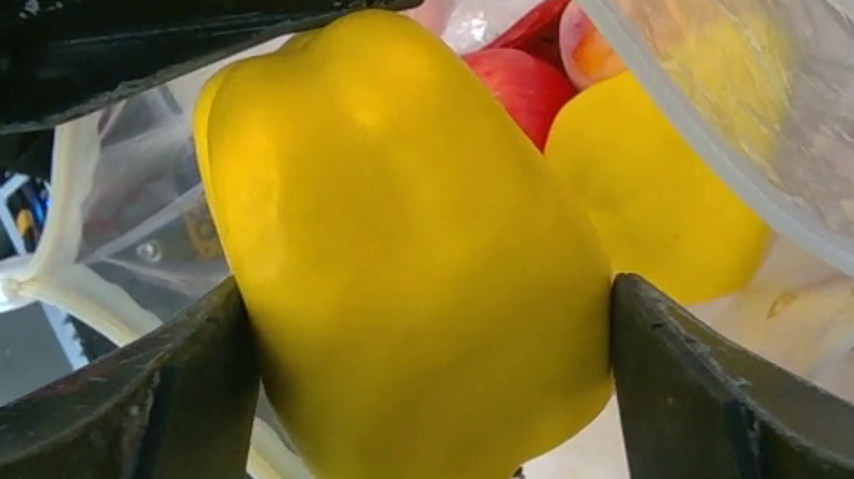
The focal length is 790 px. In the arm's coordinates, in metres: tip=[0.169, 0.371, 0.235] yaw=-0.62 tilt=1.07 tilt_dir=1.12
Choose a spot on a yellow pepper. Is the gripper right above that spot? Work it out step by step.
Yellow pepper: pixel (411, 246)
Going straight down, the gripper lands at: (440, 288)
Gap right in the picture ≈ 0.002 m
Gap up in the picture ≈ 0.005 m
Picture right, in the arm's axes = (cos(yaw), sin(yaw)) = (cos(-0.62), sin(-0.62)) = (0.814, -0.581)
Picture up, in the arm's axes = (-sin(yaw), cos(yaw)) = (0.581, 0.814)
Move = gap right × picture right + gap up × picture up = 0.002 × (0.814, -0.581) + 0.005 × (0.581, 0.814) = (0.005, 0.003) m
Goal = tip + move = (0.169, 0.371) + (0.005, 0.003) = (0.174, 0.374) m
Length of the move = √(0.005² + 0.003²) = 0.006 m
Lined up (within 0.02 m)? 0.006 < 0.02, so yes
